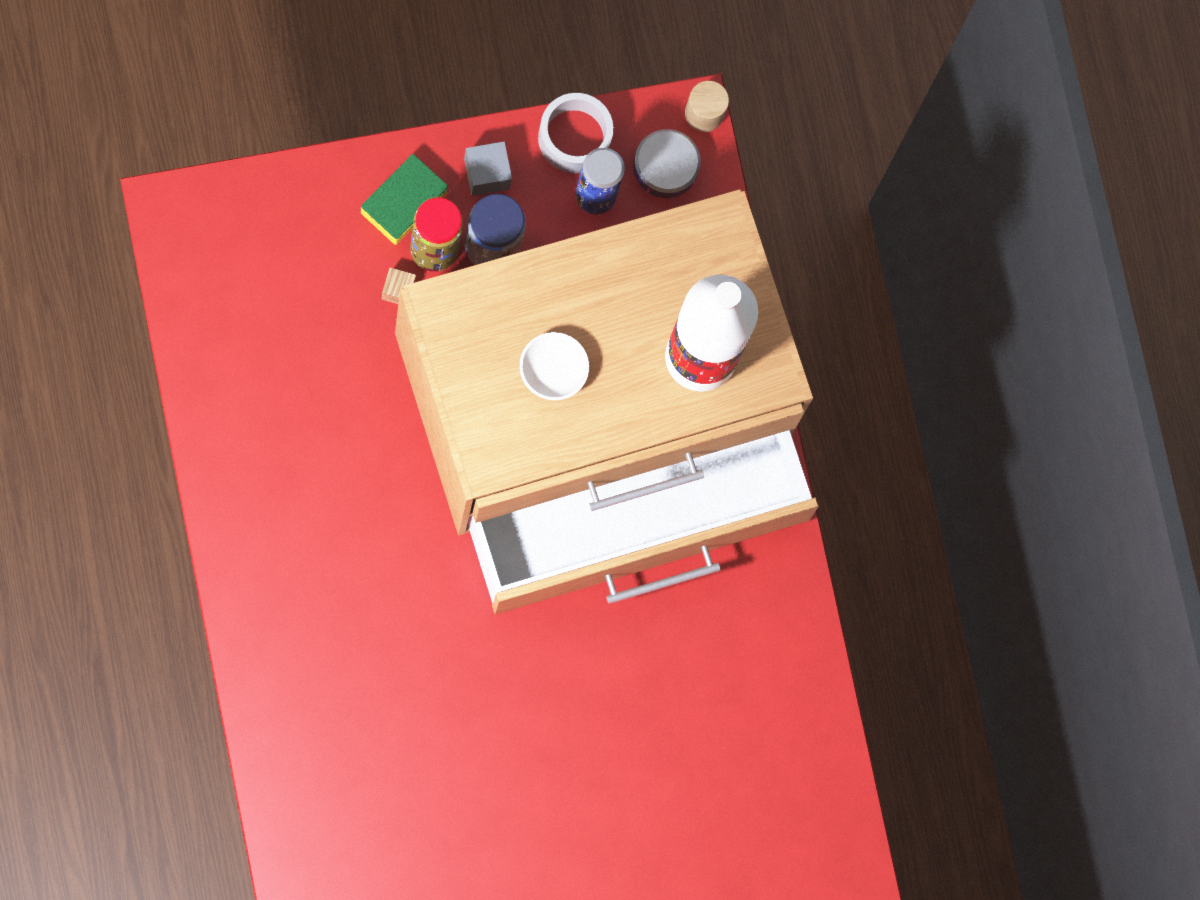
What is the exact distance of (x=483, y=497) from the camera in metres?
5.010

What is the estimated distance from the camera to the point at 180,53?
246.34 inches

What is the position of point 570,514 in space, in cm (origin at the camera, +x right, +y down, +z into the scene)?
(-3.7, 8.2, 522.3)

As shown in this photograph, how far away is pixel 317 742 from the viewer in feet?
16.897

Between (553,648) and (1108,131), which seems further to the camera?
(1108,131)

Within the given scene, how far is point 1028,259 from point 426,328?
2.657ft

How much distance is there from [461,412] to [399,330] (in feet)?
0.733

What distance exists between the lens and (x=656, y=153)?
5306 mm

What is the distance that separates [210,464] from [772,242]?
1.338 metres

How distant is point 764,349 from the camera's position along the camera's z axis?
5065 millimetres

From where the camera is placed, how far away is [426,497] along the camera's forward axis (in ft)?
17.144

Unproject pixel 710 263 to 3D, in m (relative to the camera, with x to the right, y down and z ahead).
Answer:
(0.136, -0.230, 5.082)

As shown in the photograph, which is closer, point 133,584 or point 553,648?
point 553,648

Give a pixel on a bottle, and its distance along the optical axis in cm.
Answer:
[711,332], 480.4 cm

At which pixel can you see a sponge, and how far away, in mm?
(402, 198), 5271 mm

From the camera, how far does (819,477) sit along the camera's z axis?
6196mm

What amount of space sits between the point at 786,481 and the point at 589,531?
0.856ft

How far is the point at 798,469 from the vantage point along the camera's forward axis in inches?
203.87
